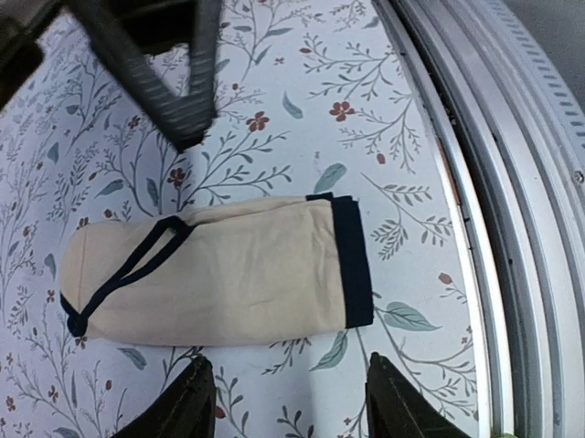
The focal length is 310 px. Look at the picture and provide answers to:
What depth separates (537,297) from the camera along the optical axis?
147mm

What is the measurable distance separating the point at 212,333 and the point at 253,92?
18.4 centimetres

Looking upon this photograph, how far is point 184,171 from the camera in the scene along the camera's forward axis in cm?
22.2

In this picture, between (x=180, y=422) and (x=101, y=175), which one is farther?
(x=101, y=175)

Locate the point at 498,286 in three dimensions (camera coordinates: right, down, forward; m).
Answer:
(0.139, 0.048, 0.172)

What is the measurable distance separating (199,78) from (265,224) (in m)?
0.091

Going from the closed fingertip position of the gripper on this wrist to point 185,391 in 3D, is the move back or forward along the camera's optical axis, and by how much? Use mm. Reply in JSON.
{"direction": "back", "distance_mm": 25}

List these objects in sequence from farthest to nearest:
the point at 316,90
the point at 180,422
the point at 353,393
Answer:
1. the point at 316,90
2. the point at 353,393
3. the point at 180,422

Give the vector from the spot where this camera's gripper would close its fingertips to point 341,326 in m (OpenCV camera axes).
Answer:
(0.026, 0.006, 0.058)

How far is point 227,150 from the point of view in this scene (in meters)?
0.222

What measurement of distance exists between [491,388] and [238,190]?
8.42 inches

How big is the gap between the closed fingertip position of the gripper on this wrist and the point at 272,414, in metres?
0.086

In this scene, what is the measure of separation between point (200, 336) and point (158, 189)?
11.7 centimetres

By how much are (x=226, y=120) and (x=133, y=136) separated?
3.54 inches

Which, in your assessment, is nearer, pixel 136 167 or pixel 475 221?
pixel 475 221

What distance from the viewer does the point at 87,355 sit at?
0.593ft

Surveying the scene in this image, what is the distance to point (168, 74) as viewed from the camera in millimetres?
272

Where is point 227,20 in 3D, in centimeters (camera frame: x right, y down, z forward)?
(-6.9, -21.3, 29.2)

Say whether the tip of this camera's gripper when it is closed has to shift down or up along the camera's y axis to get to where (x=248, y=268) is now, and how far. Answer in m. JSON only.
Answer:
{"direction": "up", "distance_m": 0.022}

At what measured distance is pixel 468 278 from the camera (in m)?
0.162

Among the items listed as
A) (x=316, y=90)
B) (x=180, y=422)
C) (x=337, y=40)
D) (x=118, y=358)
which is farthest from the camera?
(x=337, y=40)

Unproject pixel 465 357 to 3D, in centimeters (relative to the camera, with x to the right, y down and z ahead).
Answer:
(10.0, 8.1, 14.6)

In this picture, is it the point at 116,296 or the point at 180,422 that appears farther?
the point at 116,296

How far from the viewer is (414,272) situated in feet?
0.556

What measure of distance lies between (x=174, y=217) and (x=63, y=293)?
0.115 m

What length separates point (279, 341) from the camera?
16.0 cm

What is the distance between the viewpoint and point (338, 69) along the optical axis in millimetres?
235
